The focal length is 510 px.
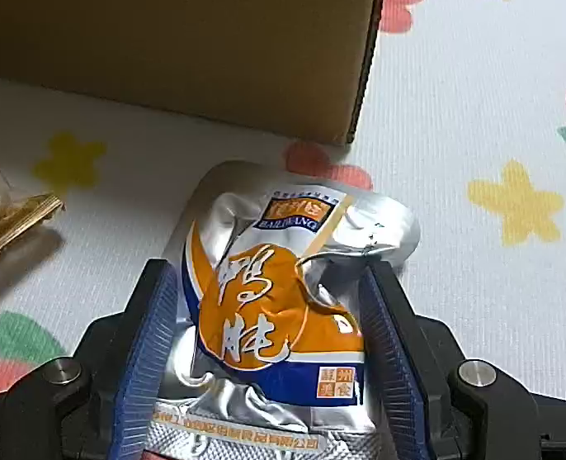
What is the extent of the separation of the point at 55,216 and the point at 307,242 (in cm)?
7.5

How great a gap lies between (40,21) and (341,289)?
11.7 cm

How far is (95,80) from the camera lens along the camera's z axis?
15.3 centimetres

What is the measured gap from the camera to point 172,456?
106 mm

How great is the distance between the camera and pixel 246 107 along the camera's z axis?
148 mm

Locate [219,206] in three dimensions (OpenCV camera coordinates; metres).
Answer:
(-0.017, -0.006, 0.135)

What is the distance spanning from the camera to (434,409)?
76mm

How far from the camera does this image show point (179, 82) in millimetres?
145

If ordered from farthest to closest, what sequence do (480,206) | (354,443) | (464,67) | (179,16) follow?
(464,67), (480,206), (179,16), (354,443)

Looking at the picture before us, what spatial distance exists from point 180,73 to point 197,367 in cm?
8.3

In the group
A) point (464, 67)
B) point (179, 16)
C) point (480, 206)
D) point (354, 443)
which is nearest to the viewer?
point (354, 443)

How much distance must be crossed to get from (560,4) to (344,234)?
181 mm

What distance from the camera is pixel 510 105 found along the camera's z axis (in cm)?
16.7

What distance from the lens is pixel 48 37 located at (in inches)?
5.49

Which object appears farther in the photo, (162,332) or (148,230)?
(148,230)

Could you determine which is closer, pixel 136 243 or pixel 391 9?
pixel 136 243

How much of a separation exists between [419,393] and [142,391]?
49 millimetres

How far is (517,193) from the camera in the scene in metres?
0.148

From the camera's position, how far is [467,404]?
0.077m

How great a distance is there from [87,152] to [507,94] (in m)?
0.149

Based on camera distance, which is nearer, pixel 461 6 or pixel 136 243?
pixel 136 243

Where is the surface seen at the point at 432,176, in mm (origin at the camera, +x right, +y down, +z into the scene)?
(46, -15, 150)

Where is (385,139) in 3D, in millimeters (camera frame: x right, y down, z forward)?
(33, -28, 157)
